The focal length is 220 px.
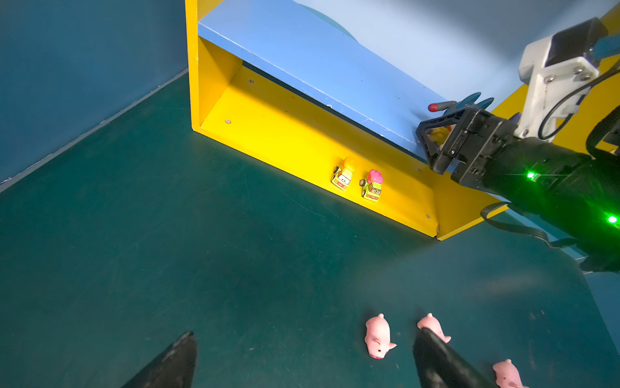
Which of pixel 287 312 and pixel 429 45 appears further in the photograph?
pixel 429 45

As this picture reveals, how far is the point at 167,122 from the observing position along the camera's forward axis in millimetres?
323

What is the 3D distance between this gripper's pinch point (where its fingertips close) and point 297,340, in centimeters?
18.9

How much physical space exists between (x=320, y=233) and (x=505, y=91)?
49.9 cm

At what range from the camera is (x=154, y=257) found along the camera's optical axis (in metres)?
0.242

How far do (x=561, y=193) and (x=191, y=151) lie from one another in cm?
39.7

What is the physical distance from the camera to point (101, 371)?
190 mm

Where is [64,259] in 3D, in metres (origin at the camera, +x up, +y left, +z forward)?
(-0.044, 0.239, 0.214)

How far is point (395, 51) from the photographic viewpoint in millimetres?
461

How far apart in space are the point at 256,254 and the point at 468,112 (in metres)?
0.273

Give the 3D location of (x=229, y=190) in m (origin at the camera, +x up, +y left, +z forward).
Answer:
(0.026, 0.111, 0.312)

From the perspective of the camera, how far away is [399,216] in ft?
1.349

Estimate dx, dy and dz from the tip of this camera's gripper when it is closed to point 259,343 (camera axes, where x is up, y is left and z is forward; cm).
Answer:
(-8.8, 5.2, 14.8)

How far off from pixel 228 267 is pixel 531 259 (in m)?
0.709

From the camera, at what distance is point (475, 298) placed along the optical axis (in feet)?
1.319

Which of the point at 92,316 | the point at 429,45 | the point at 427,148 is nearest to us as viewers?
the point at 92,316

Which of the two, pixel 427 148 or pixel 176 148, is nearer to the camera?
pixel 427 148

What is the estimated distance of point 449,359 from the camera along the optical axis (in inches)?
2.92

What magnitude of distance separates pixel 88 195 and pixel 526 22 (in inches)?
28.08

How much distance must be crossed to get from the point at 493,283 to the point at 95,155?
695 mm

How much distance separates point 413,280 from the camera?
1.199ft

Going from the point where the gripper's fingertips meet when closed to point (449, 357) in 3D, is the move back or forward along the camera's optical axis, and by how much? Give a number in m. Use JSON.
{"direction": "back", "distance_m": 0.021}

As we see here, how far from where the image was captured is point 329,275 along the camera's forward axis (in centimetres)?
31.2

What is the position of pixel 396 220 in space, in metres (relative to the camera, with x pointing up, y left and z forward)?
(-0.019, -0.173, 0.415)

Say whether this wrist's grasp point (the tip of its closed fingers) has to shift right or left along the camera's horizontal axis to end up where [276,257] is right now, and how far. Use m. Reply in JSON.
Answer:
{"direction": "left", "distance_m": 0.040}

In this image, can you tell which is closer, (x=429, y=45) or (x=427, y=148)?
(x=427, y=148)

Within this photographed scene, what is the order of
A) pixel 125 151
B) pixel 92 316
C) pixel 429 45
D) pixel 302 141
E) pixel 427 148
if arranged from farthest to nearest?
pixel 429 45 > pixel 302 141 > pixel 125 151 > pixel 427 148 > pixel 92 316
